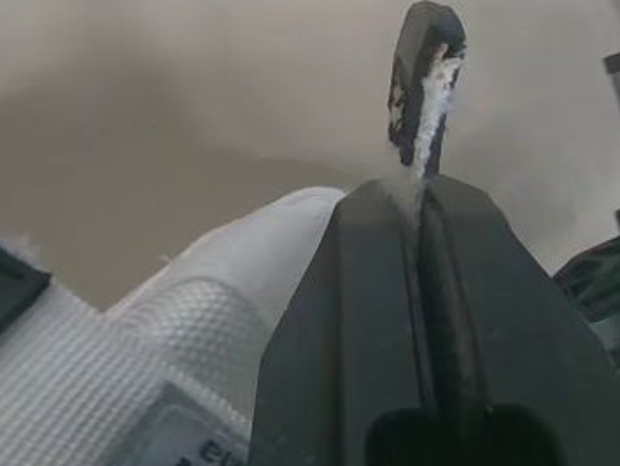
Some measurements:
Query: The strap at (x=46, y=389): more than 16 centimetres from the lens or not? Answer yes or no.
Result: no
